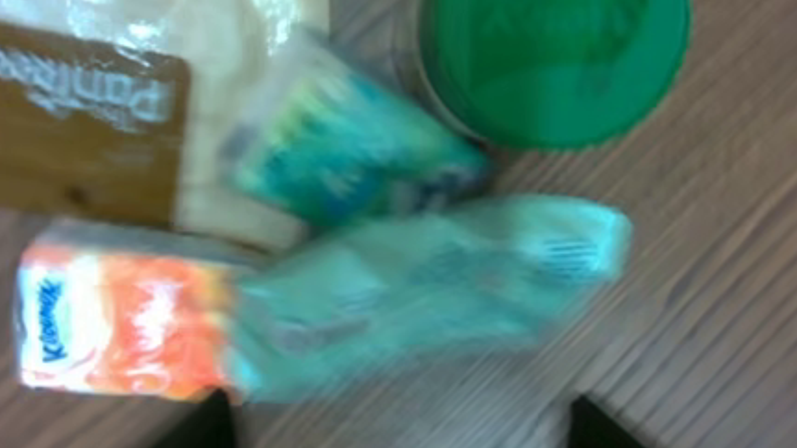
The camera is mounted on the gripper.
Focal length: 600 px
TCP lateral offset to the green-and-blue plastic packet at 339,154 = left 3 centimeters
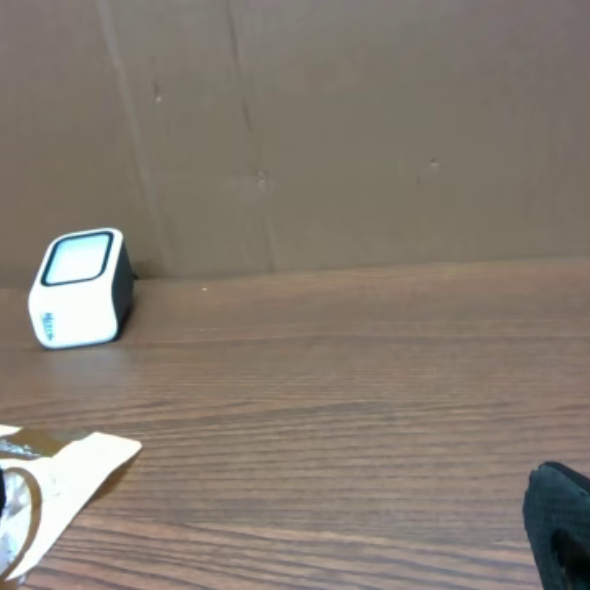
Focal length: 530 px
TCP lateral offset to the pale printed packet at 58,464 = left 16 centimeters
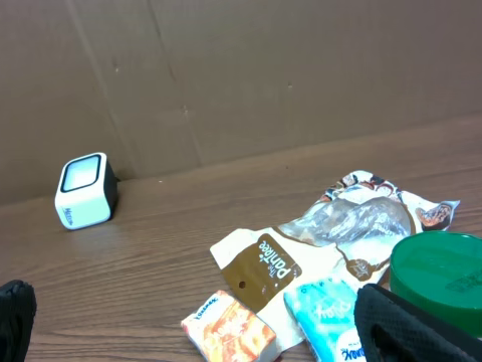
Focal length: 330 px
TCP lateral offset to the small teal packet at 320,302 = right 9 centimeters
